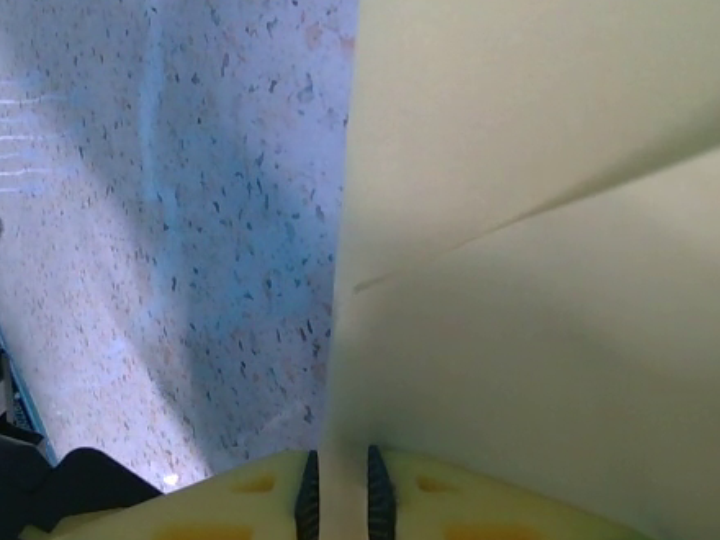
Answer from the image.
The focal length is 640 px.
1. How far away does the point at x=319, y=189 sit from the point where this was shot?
4.1 inches
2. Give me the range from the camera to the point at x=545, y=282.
2.7 inches
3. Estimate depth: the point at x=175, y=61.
5.4 inches
